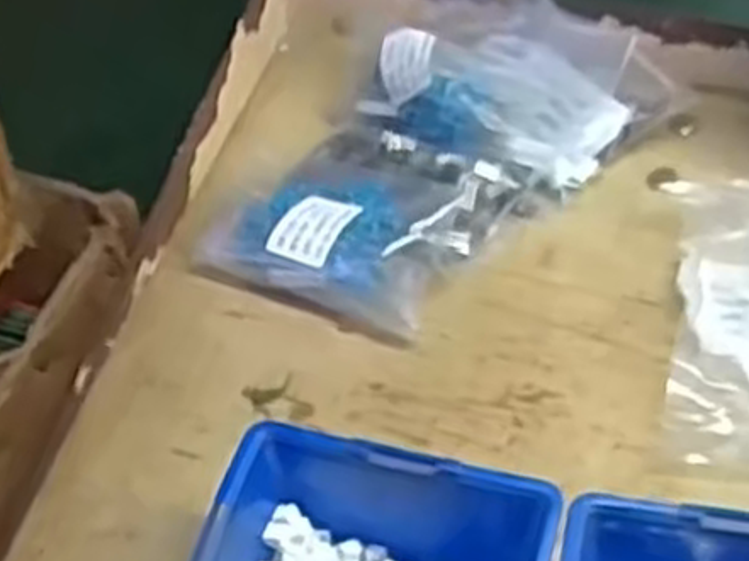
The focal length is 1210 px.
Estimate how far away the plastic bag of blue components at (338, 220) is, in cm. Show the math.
Edges: (198, 264), (516, 195)
Real size ≈ 15.2 cm
Size in the image = √((516 - 198)² + (264 - 195)²) = 325 px
Depth = focal length · real size / size in the image = 1210 · 15.2 / 325 = 56.6 cm
